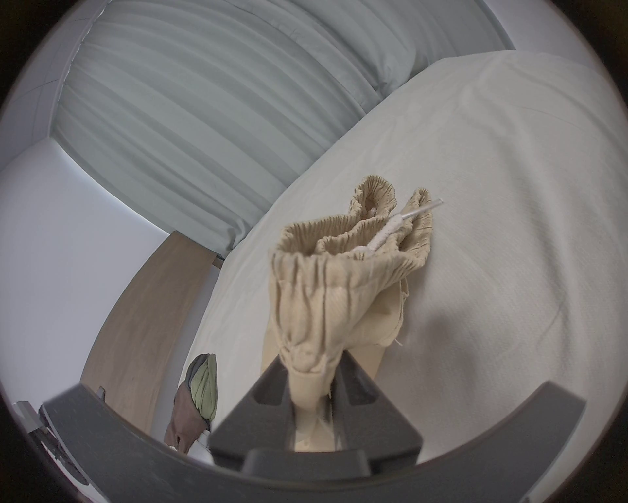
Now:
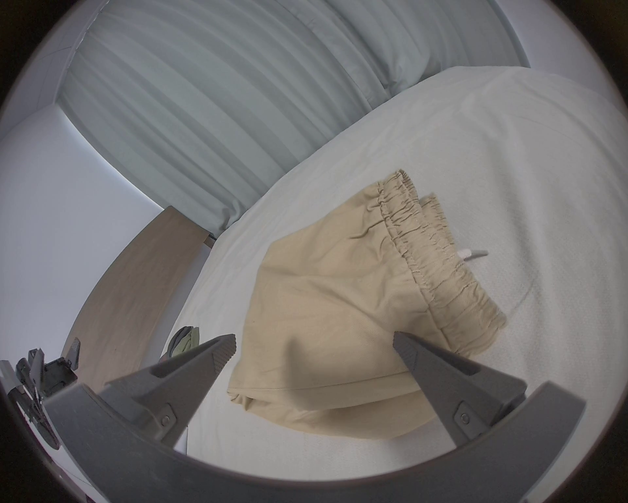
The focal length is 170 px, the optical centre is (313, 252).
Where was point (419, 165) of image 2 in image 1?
[427, 172]
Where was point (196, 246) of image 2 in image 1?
[205, 268]
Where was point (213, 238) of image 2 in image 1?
[221, 258]
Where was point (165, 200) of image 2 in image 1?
[170, 225]
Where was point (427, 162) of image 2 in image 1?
[436, 169]
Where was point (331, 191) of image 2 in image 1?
[336, 207]
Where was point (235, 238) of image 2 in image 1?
[243, 258]
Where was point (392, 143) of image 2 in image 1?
[393, 149]
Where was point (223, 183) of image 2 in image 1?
[226, 203]
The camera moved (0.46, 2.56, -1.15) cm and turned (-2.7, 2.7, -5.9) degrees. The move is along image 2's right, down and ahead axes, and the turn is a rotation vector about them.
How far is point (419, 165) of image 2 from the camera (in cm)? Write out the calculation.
Same point in image 1: (427, 172)
Lens distortion: too large to triangulate
Depth ≈ 21.2 cm
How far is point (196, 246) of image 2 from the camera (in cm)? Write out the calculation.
Same point in image 1: (205, 268)
Lens distortion: too large to triangulate
Depth ≈ 106.0 cm
